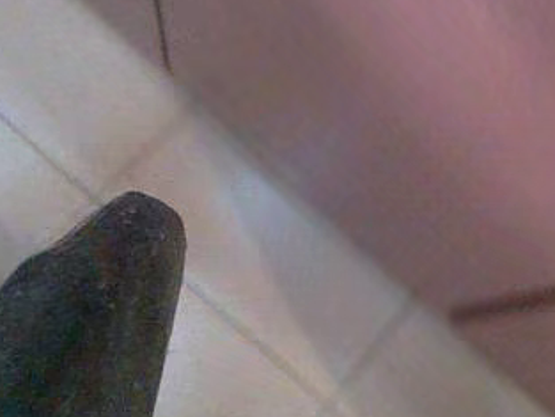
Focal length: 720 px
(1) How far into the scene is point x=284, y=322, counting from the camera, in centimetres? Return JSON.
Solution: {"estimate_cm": 70.6}
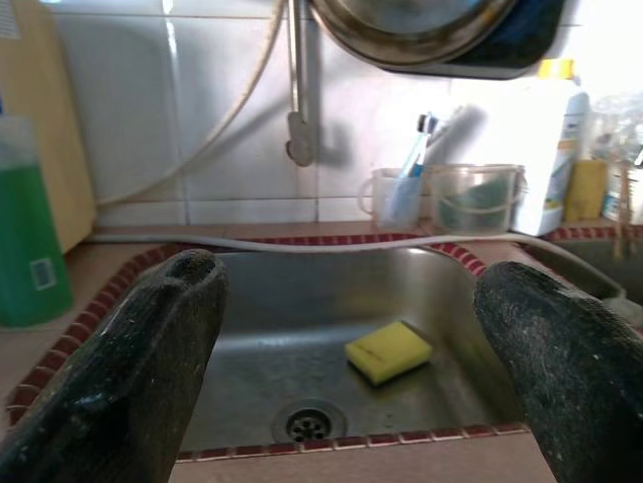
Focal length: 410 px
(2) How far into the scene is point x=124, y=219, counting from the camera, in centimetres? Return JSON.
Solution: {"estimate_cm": 58.0}
